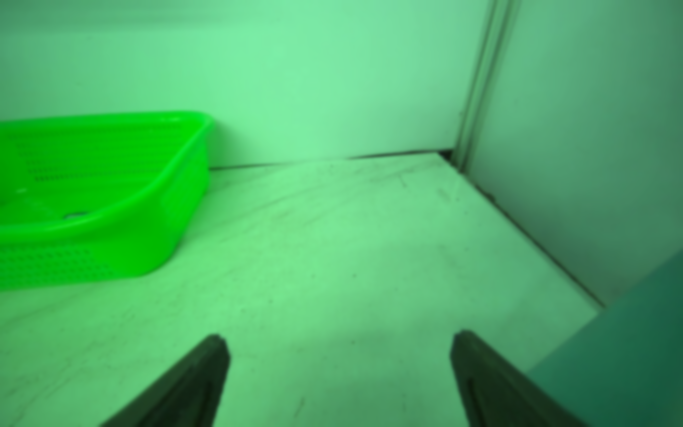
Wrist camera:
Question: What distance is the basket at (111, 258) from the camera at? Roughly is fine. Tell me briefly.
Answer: The camera is 23 cm from the basket at (111, 258).

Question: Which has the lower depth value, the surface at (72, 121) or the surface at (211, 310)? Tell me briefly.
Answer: It's the surface at (211, 310).

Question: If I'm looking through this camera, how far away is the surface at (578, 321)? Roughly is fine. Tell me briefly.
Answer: It's 21 cm away.

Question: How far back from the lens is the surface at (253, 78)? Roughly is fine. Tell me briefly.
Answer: The camera is 38 cm from the surface at (253, 78).

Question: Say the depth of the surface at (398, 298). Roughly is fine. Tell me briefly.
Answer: 23 cm from the camera.

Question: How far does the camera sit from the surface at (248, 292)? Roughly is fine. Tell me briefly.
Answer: It's 24 cm away.

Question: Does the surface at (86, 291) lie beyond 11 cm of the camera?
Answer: Yes

